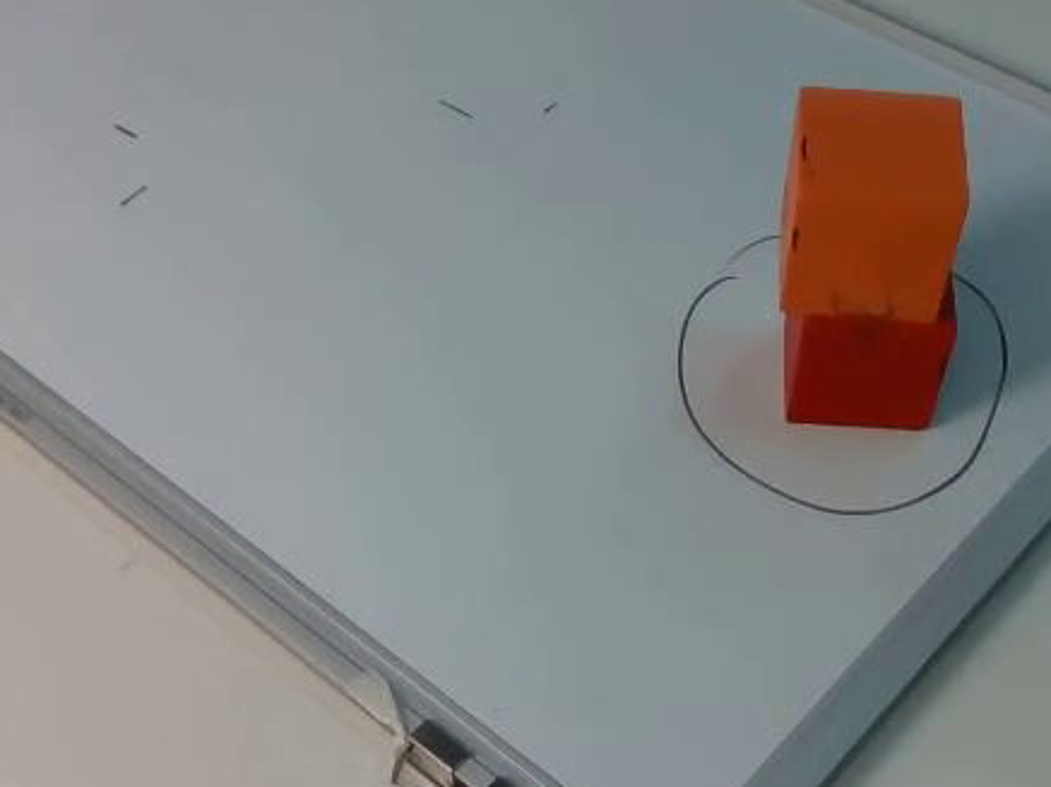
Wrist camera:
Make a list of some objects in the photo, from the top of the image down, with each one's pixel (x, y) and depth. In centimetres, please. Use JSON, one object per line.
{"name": "orange cube", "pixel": [876, 196], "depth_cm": 43.2}
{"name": "orange cube", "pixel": [869, 371], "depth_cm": 48.3}

